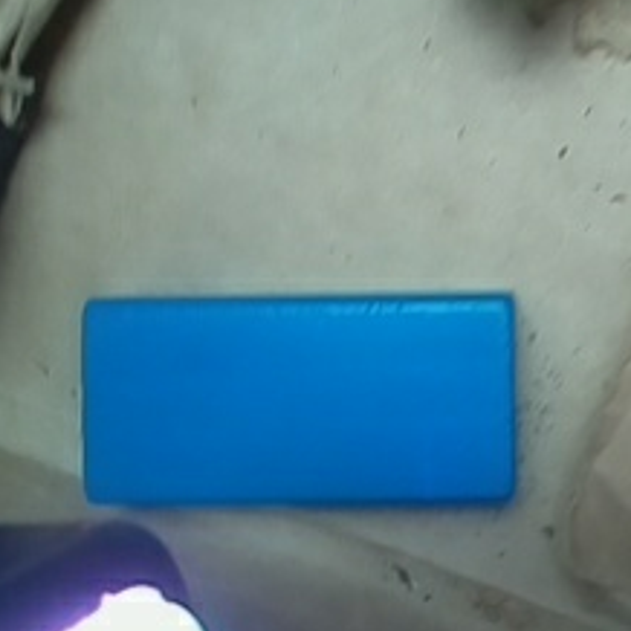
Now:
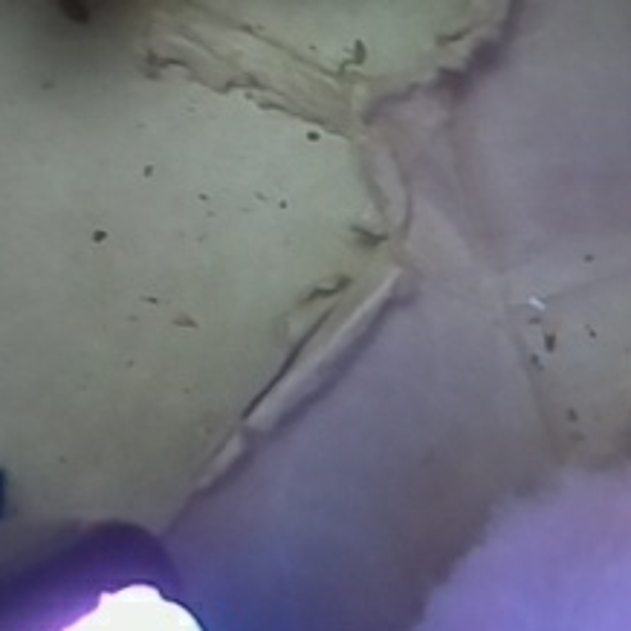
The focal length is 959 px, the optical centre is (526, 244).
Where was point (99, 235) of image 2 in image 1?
[563, 151]
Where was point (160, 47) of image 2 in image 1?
[590, 37]
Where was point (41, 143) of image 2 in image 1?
[522, 102]
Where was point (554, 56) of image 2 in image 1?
out of view
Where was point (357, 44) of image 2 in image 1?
out of view
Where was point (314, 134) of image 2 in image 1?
out of view
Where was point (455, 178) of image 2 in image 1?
out of view
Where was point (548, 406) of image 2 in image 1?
out of view
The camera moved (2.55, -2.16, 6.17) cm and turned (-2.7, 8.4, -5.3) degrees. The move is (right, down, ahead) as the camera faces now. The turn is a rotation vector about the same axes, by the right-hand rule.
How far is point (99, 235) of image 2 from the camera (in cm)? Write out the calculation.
In image 1: (563, 151)
Lens distortion: small
Corrected for the turn = (563, 151) rotated by (2.7, -8.4, 5.3) degrees = (433, 102)
Disparity in x = 433 - 99 = 334 px
Pixels from centre = 433 - 526 = -93 px
Depth = (focal length * move right - pixels from centre * move ahead) / disparity = (959 * 2.55 - (-93) * 6.17) / 334 = (2445.45 - (-573.81)) / 334 = 3019.26 / 334 = 9.0 cm
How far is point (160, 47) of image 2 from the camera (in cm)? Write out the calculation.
In image 1: (590, 37)
Lens distortion: small
Corrected for the turn = (590, 37) rotated by (2.7, -8.4, 5.3) degrees = (470, -10)
Disparity in x = 470 - 160 = 310 px
Pixels from centre = 470 - 526 = -56 px
Depth = (focal length * move right - pixels from centre * move ahead) / disparity = (959 * 2.55 - (-56) * 6.17) / 310 = (2445.45 - (-345.52)) / 310 = 2790.97 / 310 = 9.0 cm
